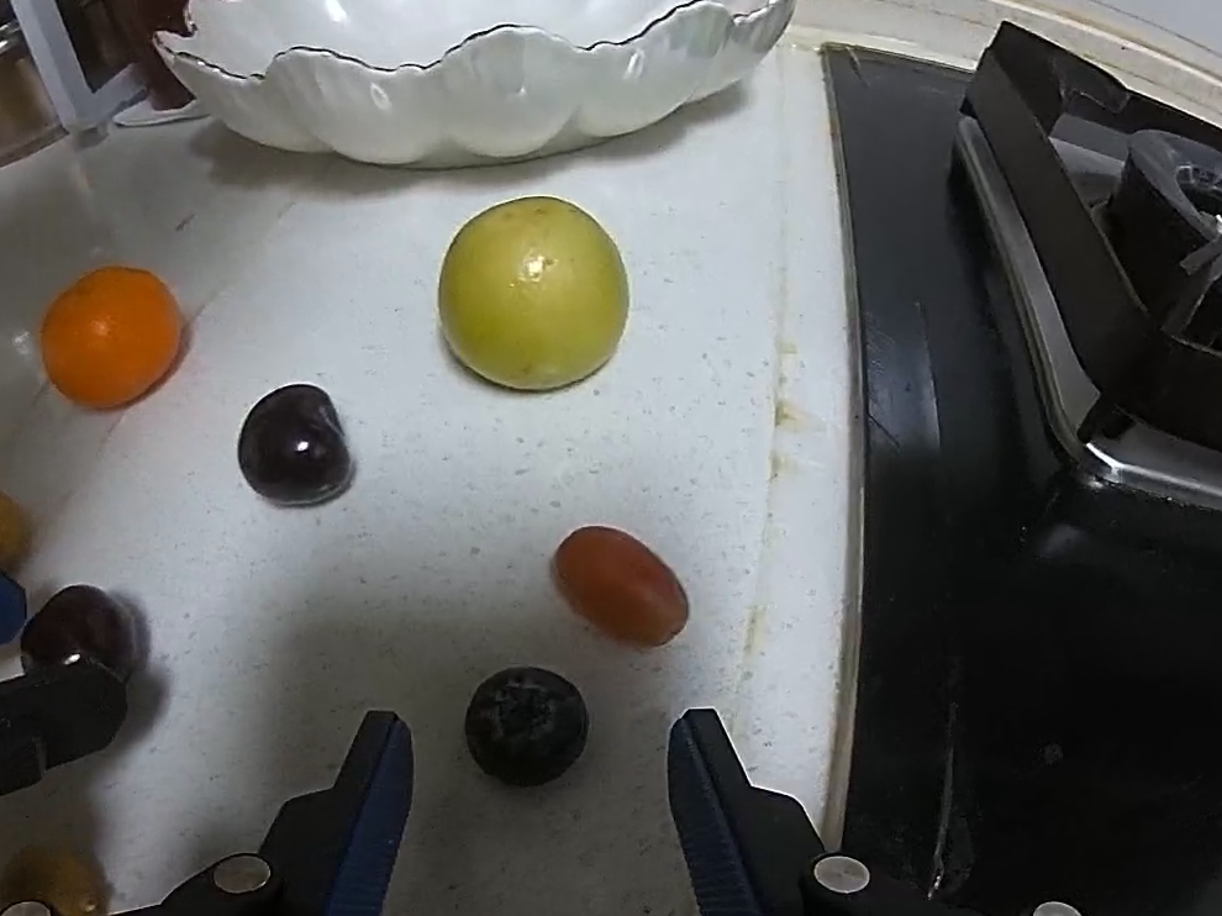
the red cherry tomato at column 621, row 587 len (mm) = 30
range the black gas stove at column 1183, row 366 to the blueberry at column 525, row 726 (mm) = 165
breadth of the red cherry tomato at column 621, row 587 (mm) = 20
